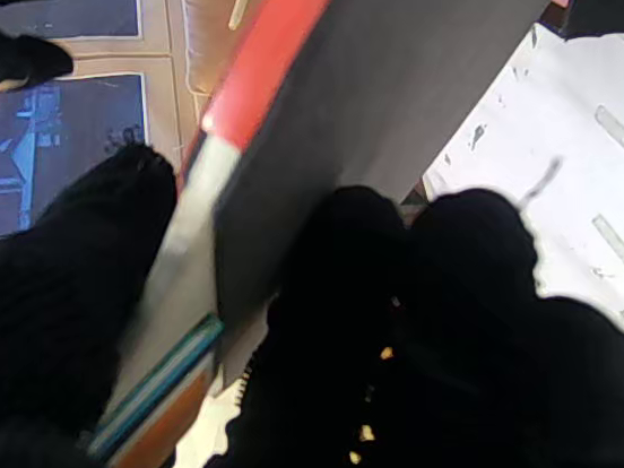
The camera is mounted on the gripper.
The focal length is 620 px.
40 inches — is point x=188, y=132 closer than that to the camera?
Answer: yes
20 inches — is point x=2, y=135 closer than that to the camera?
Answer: no
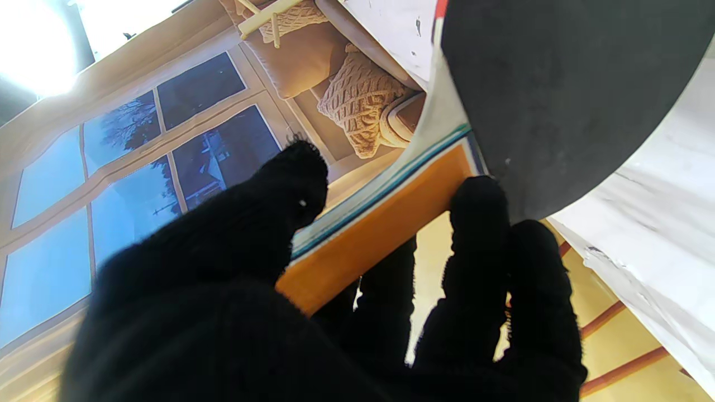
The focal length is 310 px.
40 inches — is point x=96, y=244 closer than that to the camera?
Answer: yes
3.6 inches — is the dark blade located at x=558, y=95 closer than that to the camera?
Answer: no
